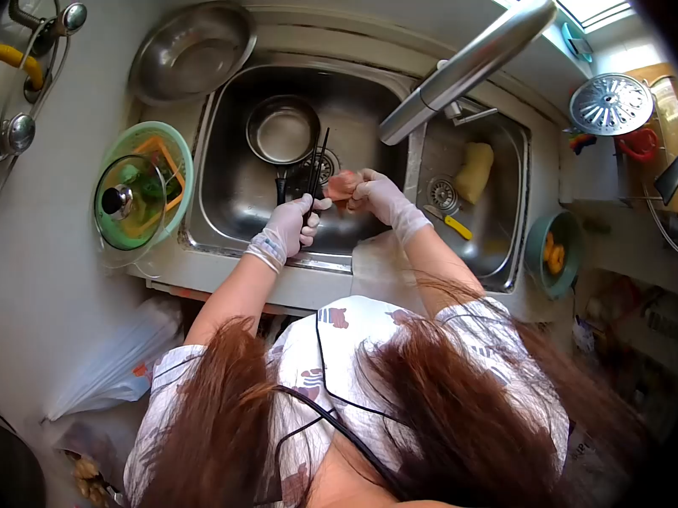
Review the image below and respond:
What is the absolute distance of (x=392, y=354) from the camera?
227 millimetres

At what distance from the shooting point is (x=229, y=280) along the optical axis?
1.191 feet

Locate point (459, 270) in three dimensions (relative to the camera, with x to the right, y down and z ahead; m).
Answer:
(0.189, 0.026, 0.376)

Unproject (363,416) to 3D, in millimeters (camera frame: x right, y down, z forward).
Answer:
(21, 123, 169)

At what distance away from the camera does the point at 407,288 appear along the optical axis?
19.33 inches

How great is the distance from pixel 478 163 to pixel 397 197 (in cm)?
36.4

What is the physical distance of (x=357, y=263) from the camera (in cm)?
49.9

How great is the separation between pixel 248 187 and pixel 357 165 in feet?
0.93

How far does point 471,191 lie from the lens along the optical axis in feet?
2.00

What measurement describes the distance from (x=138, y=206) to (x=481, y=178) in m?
0.80

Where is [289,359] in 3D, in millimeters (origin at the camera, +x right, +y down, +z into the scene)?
(-50, 110, 252)

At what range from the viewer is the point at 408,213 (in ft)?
1.34

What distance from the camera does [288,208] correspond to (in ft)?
1.32

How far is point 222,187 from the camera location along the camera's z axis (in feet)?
1.78

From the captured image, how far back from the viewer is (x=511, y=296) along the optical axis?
0.55m
